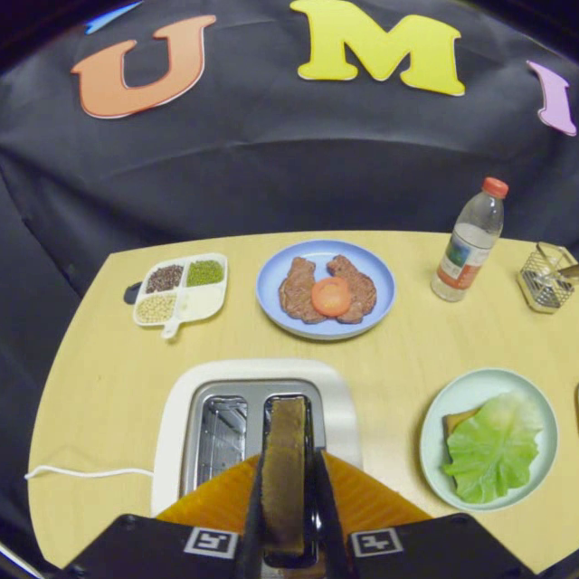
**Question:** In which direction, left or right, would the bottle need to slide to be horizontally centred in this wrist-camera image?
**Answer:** left

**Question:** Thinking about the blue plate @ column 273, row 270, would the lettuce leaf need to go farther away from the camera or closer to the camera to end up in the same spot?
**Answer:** farther

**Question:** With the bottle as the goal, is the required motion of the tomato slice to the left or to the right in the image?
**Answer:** right

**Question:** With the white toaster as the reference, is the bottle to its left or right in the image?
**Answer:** right

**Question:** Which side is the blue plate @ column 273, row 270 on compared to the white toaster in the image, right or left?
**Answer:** right

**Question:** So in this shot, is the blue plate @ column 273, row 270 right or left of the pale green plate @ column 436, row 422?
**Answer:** left

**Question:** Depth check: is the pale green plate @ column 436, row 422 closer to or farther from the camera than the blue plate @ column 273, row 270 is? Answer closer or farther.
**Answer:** closer

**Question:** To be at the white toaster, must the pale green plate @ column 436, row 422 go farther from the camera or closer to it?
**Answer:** closer

